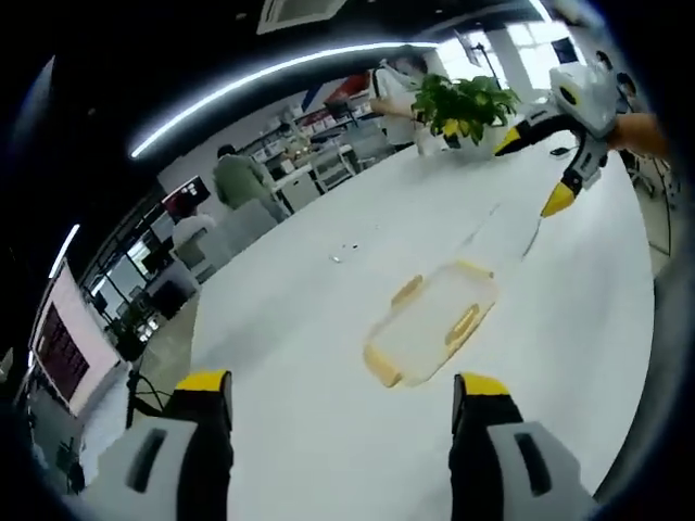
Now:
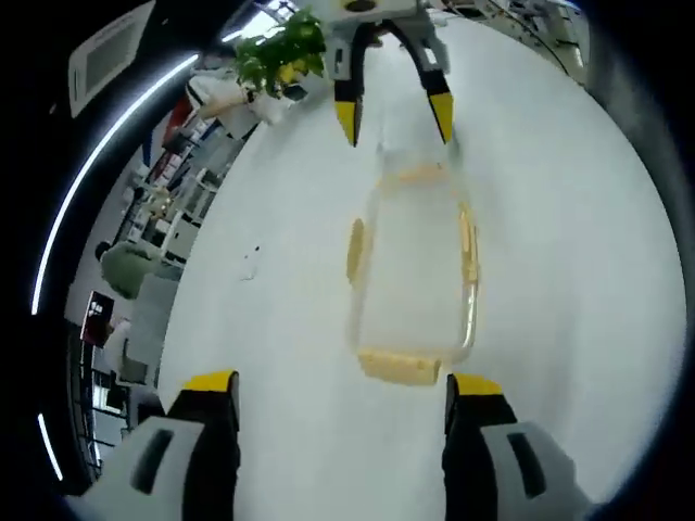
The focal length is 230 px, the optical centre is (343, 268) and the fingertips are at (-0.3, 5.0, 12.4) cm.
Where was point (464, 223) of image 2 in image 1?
[467, 316]
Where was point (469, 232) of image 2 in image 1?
[468, 323]
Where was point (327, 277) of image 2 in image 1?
[382, 294]
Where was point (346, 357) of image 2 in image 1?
[358, 347]
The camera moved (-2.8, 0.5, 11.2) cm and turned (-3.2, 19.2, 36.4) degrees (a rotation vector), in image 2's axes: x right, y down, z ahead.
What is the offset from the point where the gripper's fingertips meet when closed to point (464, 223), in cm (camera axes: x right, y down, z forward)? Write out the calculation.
In image 1: (467, 316)
Lens distortion: too large to triangulate
Depth ≈ 16.9 cm
Right of the camera ≈ 10.0 cm
Down from the camera ≈ -3.8 cm
Offset = (right, down, depth) − fingertips = (10.0, -3.8, 16.9) − (-0.3, 5.0, 12.4) = (10.3, -8.8, 4.5) cm
Would the fingertips close on that exact spot? no
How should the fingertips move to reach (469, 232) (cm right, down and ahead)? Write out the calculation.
In image 1: (468, 323)
Lens distortion: too large to triangulate
Depth ≈ 16.3 cm
Right of the camera ≈ 10.1 cm
Down from the camera ≈ -2.9 cm
Offset = (right, down, depth) − fingertips = (10.1, -2.9, 16.3) − (-0.3, 5.0, 12.4) = (10.4, -7.9, 3.9) cm
Would the fingertips close on that exact spot? no
